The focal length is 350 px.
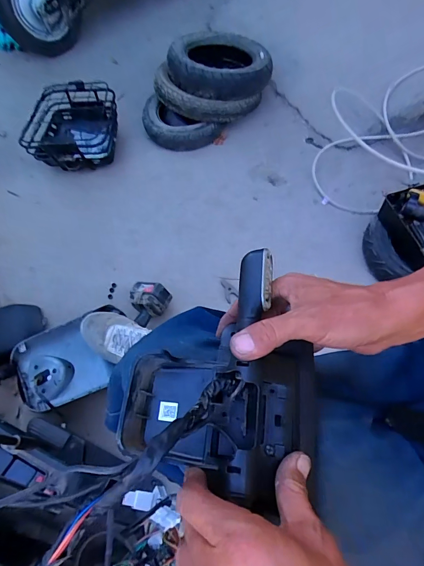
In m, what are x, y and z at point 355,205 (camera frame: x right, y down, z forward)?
(0.473, -0.254, 1.153)

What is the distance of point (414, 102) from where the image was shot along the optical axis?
47.49 inches

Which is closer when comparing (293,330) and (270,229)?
(293,330)

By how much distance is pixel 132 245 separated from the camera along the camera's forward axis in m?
1.107

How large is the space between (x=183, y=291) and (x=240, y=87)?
28.53 inches

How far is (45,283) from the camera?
106.1 centimetres

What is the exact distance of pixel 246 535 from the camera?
0.621ft

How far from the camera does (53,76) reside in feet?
4.665

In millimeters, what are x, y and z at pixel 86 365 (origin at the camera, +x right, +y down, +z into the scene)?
(-333, 218, 931)

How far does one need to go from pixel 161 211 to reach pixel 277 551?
1.084 metres

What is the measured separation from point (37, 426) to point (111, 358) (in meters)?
0.189

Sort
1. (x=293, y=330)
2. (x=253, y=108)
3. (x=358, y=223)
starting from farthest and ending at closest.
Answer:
(x=253, y=108), (x=358, y=223), (x=293, y=330)

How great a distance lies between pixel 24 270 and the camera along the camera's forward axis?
109.2 cm

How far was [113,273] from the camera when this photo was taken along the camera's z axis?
1069 mm

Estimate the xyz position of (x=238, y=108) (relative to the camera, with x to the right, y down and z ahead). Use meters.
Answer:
(0.094, -0.614, 1.232)

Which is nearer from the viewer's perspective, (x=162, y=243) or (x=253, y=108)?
(x=162, y=243)

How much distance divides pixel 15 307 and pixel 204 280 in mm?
554

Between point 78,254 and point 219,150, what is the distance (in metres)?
0.618

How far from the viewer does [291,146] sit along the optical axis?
1.281m

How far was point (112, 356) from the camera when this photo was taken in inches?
30.57

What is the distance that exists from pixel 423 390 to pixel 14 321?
3.299 ft

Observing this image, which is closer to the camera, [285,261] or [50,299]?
[50,299]

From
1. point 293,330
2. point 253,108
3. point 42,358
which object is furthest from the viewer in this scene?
point 253,108
